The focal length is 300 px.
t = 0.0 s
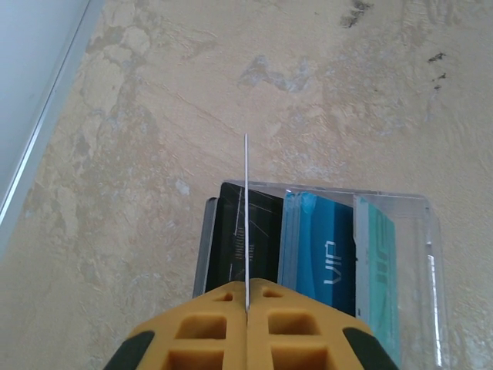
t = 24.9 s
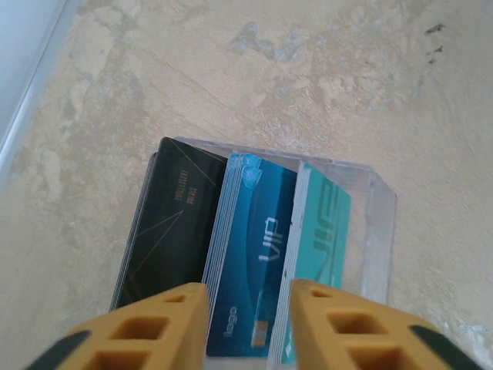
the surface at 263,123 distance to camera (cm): 21.5
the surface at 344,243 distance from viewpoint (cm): 16.8
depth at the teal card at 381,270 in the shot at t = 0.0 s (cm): 14.7
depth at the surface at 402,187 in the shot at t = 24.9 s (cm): 17.8
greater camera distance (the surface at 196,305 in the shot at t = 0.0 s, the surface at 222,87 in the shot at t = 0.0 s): surface at 222,87 in the shot at t = 0.0 s
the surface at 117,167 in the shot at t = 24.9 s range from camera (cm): 23.9
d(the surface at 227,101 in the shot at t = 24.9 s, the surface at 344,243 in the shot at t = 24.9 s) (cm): 13.2
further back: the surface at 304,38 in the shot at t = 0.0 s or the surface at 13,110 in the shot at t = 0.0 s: surface at 13,110 in the shot at t = 0.0 s
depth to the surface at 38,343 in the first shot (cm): 22.4
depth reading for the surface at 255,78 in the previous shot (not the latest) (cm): 24.8
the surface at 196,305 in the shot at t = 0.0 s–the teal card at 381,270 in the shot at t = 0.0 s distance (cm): 10.8
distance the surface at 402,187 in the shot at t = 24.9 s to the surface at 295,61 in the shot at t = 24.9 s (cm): 11.7
